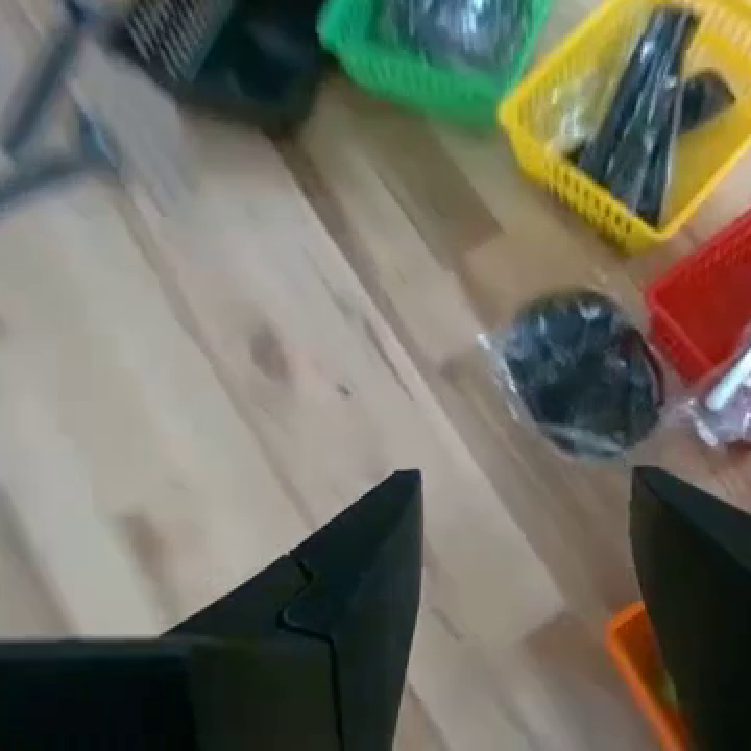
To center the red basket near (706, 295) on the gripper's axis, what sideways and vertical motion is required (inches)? In the tool frame, pointing the fingers straight at the red basket near (706, 295) calls for a shift of 4.8 in to the right and 1.4 in down.
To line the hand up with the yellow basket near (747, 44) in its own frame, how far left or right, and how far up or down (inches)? Move 5.8 in to the right and 3.9 in up.
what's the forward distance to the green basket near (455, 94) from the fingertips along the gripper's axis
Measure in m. About 0.309 m along the axis.
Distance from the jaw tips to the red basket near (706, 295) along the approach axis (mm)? Estimated 280 mm.
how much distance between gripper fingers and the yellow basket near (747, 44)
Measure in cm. The yellow basket near (747, 44) is 37.7 cm away.
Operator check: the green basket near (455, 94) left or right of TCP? Left.
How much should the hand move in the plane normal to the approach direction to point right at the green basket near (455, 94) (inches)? The in-plane displacement from the gripper axis to the green basket near (455, 94) amounts to 0.8 in to the left and 2.8 in up.
